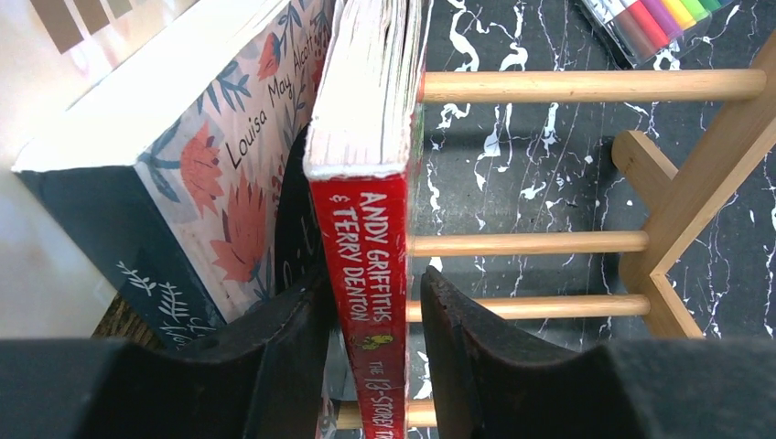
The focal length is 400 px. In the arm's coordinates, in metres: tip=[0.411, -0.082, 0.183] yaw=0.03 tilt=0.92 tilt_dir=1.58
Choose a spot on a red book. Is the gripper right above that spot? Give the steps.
Red book: pixel (364, 136)
Spot straight below the gripper: (374, 270)
Gap right in the picture ~ -0.003 m
Gap up in the picture ~ 0.031 m
Picture right, in the arm's axes = (cos(yaw), sin(yaw)) = (cos(0.03), sin(0.03)) = (1.000, 0.030)
Picture up, in the arm's axes = (-sin(yaw), cos(yaw)) = (-0.030, 1.000)
Move = gap right * picture right + gap up * picture up = -0.003 * (1.000, 0.030) + 0.031 * (-0.030, 1.000) = (-0.004, 0.031) m
New position = tip + move = (0.411, -0.082) + (-0.004, 0.031) = (0.407, -0.051) m
Length of the move = sqrt((-0.004)**2 + 0.031**2) = 0.031 m
Lined up (within 0.02 m)? 0.031 >= 0.02, so no
